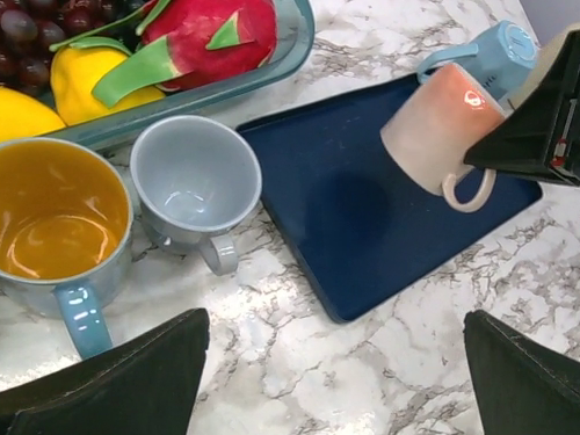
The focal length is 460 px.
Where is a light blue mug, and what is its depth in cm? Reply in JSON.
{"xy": [501, 49], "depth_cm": 48.5}
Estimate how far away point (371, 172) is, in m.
0.495
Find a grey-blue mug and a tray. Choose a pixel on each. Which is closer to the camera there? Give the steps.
Grey-blue mug: at (194, 188), depth ≈ 37.0 cm
Tray: at (328, 210), depth ≈ 45.6 cm
Comparison: 37.0 < 45.6
Answer: grey-blue mug
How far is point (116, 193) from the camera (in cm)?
27.6
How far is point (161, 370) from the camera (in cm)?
11.4
